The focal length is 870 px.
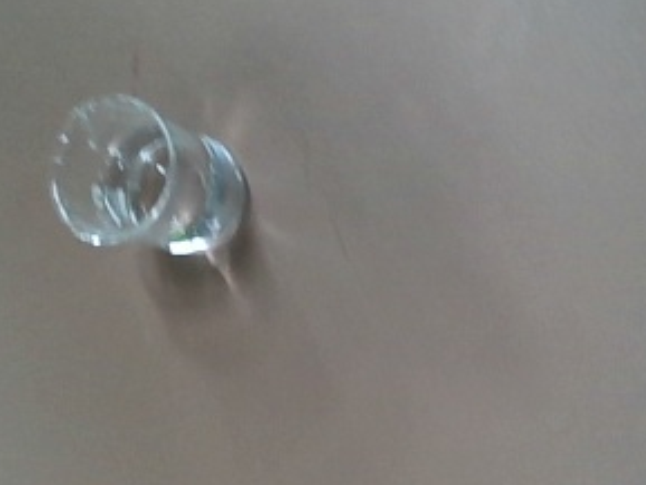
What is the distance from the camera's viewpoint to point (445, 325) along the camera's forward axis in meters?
0.301

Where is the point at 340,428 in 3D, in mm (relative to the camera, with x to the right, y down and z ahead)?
(7, 66, 310)

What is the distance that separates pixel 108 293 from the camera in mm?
348

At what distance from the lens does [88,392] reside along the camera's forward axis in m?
0.347

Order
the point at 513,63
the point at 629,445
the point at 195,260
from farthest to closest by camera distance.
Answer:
the point at 195,260
the point at 513,63
the point at 629,445

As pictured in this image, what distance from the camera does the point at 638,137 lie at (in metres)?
0.286

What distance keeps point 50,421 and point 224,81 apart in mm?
153

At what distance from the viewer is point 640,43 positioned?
28.9cm

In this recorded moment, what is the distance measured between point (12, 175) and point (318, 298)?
14.8cm

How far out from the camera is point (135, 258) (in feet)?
1.133

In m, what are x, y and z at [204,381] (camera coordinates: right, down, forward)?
(-0.045, 0.053, 0.330)

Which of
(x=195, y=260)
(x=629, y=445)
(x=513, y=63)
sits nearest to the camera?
(x=629, y=445)

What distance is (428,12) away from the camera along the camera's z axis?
1.034 ft

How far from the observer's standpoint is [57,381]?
35.2 cm

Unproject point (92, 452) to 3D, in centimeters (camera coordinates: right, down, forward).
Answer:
(-9.1, 8.3, 34.3)

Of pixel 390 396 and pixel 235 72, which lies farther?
pixel 235 72

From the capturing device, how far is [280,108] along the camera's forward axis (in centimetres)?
33.1

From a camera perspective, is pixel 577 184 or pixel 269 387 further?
pixel 269 387

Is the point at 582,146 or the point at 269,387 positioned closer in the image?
the point at 582,146

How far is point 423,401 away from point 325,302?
0.050 metres

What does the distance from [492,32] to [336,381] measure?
0.137 meters

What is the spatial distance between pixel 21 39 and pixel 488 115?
0.207 metres

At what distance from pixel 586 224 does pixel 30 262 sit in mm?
223
